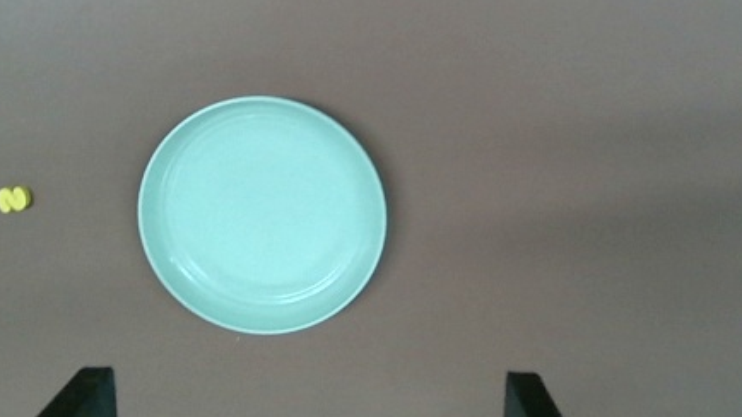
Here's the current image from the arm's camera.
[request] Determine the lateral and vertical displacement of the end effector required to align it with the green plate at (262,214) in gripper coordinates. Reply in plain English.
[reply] The sideways and vertical offset from the gripper's axis to the green plate at (262,214) is 67 mm left and 42 mm down.
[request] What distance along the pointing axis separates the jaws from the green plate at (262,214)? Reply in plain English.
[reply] The remaining forward travel before the fingers are even with the green plate is 385 mm.
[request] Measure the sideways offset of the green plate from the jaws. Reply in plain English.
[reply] Compared with the fingertips, the green plate sits off to the side by 67 mm left.
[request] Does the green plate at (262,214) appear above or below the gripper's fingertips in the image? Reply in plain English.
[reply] In the image, the green plate at (262,214) is above the gripper's fingertips.
